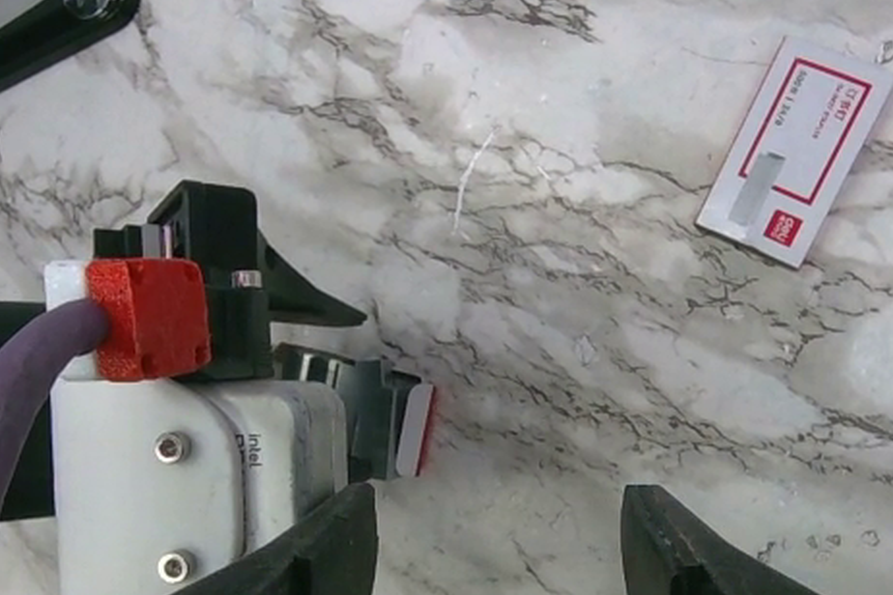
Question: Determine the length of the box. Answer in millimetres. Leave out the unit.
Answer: 67

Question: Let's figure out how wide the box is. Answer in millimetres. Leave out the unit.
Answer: 38

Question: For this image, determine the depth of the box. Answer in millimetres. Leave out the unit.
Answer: 251

